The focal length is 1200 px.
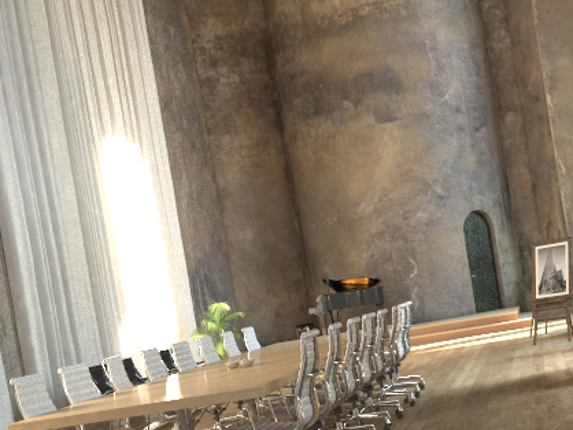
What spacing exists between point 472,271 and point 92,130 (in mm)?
10448

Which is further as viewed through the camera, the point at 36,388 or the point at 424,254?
the point at 424,254

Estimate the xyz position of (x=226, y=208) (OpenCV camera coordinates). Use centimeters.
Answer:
(-134, -12, 2767)

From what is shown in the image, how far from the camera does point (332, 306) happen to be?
82.3ft

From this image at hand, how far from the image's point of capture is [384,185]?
26655 millimetres

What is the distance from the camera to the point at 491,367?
1509cm

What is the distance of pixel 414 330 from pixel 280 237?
5.19 m

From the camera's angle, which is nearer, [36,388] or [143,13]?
[36,388]

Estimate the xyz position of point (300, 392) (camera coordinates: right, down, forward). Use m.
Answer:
(0.09, 1.10, 7.41)

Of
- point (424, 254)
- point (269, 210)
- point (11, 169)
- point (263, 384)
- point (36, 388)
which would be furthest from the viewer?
point (269, 210)

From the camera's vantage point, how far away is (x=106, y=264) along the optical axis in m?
19.2

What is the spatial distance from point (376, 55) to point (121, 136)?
765cm

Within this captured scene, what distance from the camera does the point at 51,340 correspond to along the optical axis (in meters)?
16.6

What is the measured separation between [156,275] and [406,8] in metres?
9.08

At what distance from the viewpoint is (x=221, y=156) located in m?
27.8

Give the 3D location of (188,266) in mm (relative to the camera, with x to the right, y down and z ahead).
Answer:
(-1948, 1043, 24291)

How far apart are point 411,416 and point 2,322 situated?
22.0ft

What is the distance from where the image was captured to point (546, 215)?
27349mm

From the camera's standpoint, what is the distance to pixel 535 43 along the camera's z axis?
88.8 feet

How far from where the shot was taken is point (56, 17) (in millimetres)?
19253

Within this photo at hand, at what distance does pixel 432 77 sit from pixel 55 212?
11755mm

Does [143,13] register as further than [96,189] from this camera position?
Yes

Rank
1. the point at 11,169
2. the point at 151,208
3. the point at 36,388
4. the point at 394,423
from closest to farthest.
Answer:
the point at 36,388 < the point at 394,423 < the point at 11,169 < the point at 151,208
